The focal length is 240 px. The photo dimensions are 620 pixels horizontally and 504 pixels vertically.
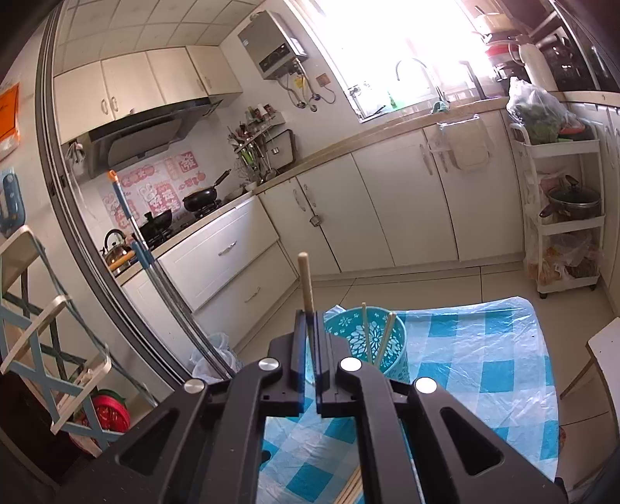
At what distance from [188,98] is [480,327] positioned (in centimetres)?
196.7

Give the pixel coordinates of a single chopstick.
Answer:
(306, 281)

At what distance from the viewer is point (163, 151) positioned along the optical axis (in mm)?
1493

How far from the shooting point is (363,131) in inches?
55.98

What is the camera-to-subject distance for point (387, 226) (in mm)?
1168

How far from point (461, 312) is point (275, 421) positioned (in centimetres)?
40.5

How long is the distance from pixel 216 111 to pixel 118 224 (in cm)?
130.2

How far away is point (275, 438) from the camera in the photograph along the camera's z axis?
1.066 ft

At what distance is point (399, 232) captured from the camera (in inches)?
45.19

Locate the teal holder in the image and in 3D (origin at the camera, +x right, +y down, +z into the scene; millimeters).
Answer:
(372, 341), at (85, 111, 302)

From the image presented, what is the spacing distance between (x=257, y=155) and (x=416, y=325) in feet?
5.914

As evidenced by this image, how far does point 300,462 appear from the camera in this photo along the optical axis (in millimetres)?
268

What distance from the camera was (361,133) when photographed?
143.1 cm

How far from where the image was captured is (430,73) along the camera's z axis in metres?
0.969

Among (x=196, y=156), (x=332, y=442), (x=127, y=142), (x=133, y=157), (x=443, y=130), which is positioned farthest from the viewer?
(x=196, y=156)

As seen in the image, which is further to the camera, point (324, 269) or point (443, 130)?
point (324, 269)

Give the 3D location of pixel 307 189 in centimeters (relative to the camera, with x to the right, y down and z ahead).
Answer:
(-1.6, -39.0, 129.3)

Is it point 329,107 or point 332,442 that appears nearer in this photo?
point 332,442

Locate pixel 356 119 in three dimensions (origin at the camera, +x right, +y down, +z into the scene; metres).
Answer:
(0.317, -0.949, 1.400)
